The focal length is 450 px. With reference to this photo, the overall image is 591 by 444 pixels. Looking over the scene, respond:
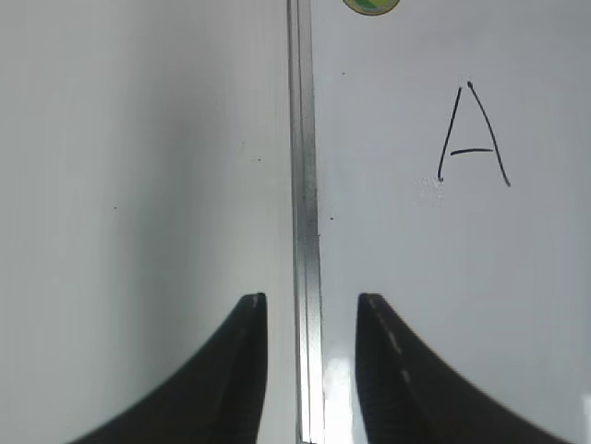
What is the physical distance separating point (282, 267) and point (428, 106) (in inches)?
7.05

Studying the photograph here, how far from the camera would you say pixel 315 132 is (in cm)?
36.9

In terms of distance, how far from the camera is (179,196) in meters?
0.357

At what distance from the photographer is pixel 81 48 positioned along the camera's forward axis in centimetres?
37.0

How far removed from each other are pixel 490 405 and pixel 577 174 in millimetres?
370

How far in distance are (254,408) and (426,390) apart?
4.1cm

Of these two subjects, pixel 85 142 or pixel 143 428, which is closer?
pixel 143 428

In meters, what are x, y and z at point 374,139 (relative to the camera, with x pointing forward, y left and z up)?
(0.371, -0.064, 0.055)

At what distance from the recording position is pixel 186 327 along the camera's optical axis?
0.344m

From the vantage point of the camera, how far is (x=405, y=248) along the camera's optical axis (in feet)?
1.180

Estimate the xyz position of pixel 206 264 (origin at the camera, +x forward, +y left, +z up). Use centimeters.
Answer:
(35.1, 6.9, -4.4)

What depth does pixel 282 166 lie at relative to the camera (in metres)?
0.365

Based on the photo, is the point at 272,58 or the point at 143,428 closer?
the point at 143,428

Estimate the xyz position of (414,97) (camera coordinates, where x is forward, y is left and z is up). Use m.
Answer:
(0.378, -0.098, 0.090)

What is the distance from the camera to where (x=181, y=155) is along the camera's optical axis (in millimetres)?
362

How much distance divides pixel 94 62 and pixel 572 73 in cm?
39.6

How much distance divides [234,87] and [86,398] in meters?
0.260

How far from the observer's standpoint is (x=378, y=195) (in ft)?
1.195

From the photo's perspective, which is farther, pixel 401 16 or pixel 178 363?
pixel 401 16

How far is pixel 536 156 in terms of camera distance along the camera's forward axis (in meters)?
0.376

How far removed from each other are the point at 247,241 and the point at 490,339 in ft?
0.666

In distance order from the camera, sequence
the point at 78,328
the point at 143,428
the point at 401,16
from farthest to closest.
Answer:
the point at 401,16
the point at 78,328
the point at 143,428

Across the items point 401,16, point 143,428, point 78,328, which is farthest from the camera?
point 401,16
